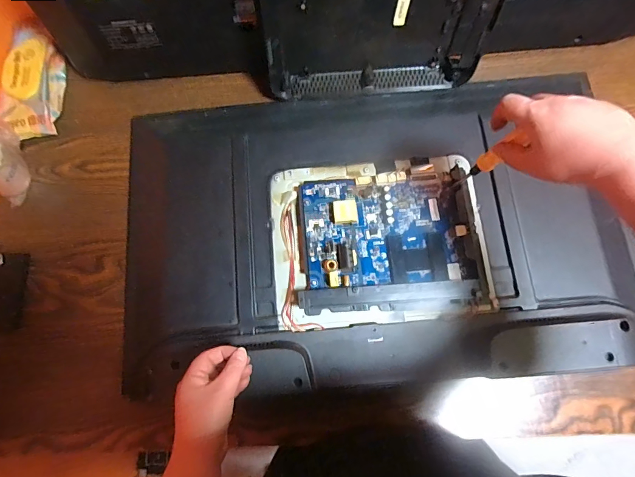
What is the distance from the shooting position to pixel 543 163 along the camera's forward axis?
1.073ft

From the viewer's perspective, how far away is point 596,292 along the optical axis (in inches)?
19.21

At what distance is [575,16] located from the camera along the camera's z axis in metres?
0.533

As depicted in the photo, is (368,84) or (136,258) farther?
(368,84)

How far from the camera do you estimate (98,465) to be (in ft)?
2.728

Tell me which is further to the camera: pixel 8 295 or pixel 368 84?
pixel 368 84

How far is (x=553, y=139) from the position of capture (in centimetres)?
30.9

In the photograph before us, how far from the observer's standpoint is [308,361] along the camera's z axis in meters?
0.439

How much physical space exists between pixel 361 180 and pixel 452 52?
23.2cm

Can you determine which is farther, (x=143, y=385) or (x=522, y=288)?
(x=522, y=288)

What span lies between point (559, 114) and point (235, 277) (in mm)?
375

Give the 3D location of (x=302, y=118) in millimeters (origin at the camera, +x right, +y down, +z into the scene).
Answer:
(-23, -174, 526)

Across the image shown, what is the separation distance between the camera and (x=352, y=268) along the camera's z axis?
0.466 metres

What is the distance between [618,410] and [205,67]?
2.386 feet

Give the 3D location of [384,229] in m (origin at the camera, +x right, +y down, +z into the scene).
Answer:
(0.086, -0.011, 0.480)

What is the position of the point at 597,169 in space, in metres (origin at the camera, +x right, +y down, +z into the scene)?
(0.211, -0.052, 0.292)

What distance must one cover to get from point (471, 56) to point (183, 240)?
473 mm

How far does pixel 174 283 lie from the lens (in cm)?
46.7

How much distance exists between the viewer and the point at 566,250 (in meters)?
0.501

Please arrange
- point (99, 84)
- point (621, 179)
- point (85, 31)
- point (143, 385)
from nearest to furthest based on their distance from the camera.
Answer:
1. point (621, 179)
2. point (143, 385)
3. point (85, 31)
4. point (99, 84)

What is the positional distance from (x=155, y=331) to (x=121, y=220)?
0.559 ft

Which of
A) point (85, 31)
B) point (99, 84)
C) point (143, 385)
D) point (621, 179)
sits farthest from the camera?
point (99, 84)

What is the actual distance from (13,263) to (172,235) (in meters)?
0.209
